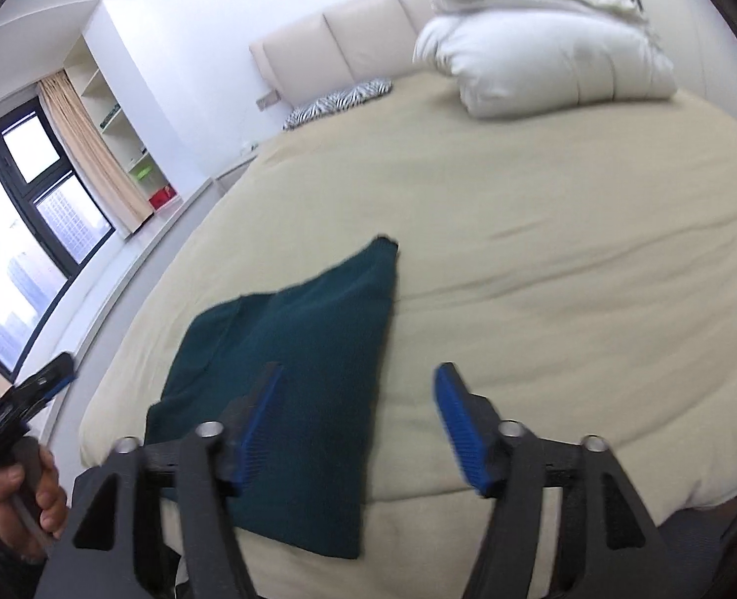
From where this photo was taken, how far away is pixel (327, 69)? Pixel (327, 69) sits about 143.1 cm away.
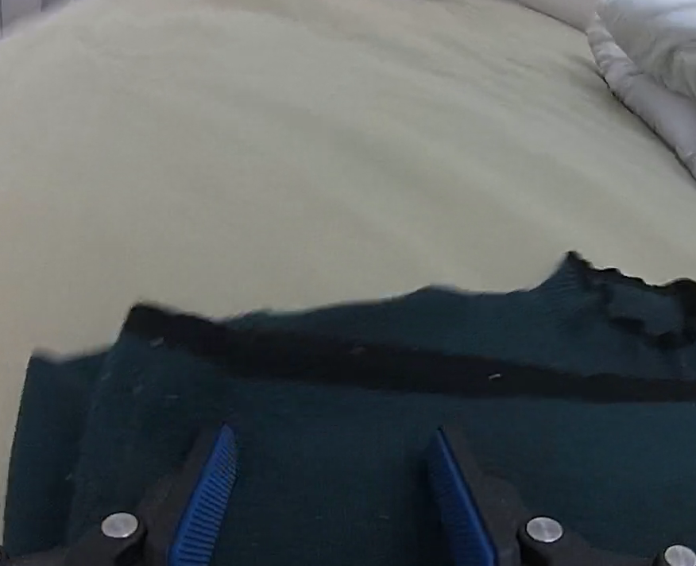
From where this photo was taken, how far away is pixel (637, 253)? Pixel (637, 253) sits about 28.6 cm away.
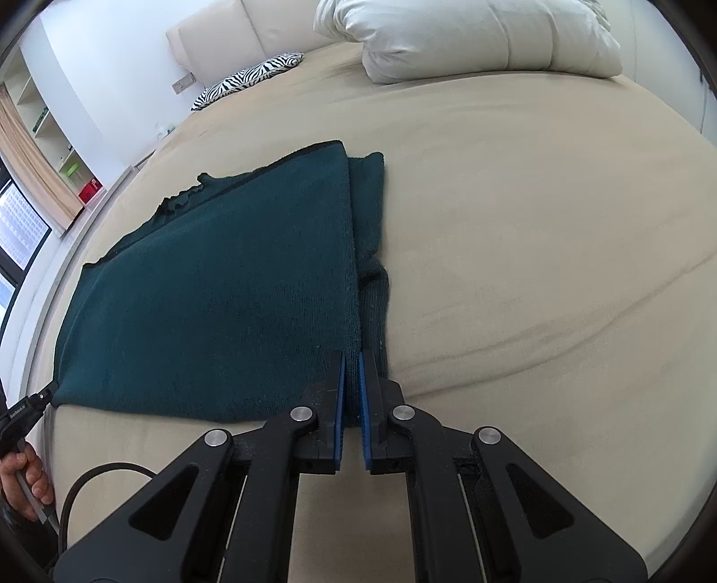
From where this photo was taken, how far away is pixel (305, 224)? Pixel (305, 224) sits about 18.4 cm away.
